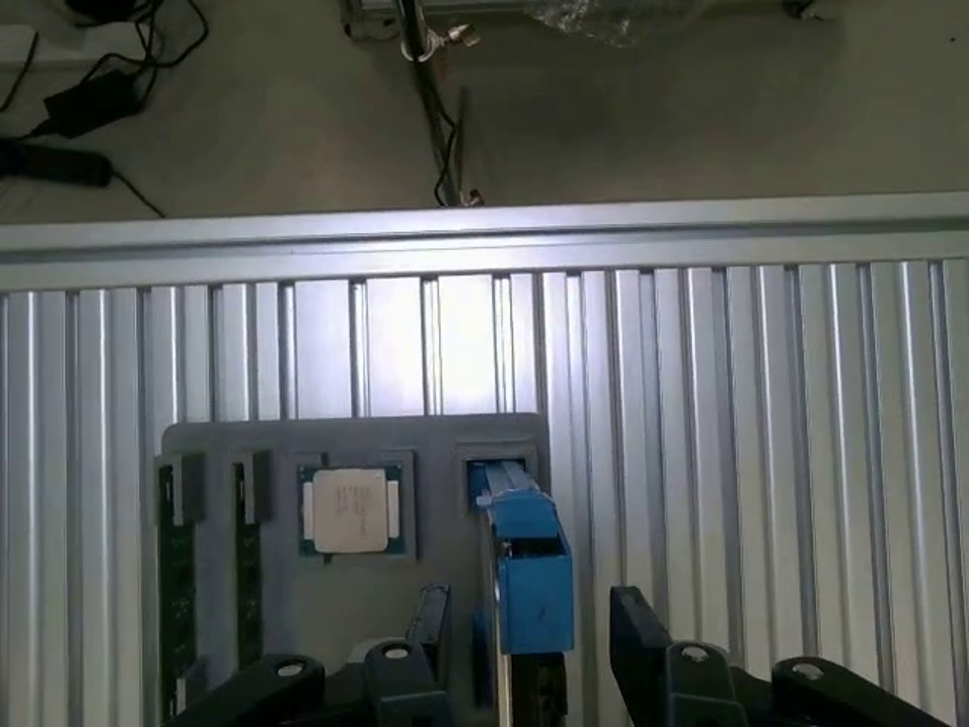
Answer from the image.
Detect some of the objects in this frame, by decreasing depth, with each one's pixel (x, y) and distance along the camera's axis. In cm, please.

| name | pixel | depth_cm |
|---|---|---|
| black power adapter | [84, 108] | 116.2 |
| gray plastic tray | [321, 609] | 31.0 |
| blue plastic connector block | [533, 550] | 16.5 |

